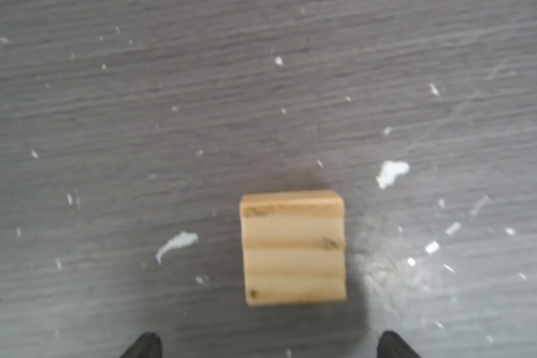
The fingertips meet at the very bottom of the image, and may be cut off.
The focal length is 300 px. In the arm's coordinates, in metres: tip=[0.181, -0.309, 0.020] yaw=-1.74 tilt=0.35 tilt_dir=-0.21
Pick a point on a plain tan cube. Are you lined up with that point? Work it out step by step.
Plain tan cube: pixel (291, 223)
Going straight down, the gripper lands at: (260, 331)
Error right in the image ≈ 0.008 m
Error up in the image ≈ 0.040 m
Image right, in the arm's axes = (cos(yaw), sin(yaw)) = (cos(-1.74), sin(-1.74)) = (-0.168, -0.986)
Image up, in the arm's axes = (-sin(yaw), cos(yaw)) = (0.986, -0.168)
Move = error right × image right + error up × image up = 0.008 × (-0.168, -0.986) + 0.040 × (0.986, -0.168) = (0.038, -0.015) m
Goal = tip + move = (0.181, -0.309) + (0.038, -0.015) = (0.219, -0.324) m
Length of the move = √(0.038² + (-0.015)²) = 0.041 m
Lined up (within 0.02 m)? 0.041 ≥ 0.02, so no
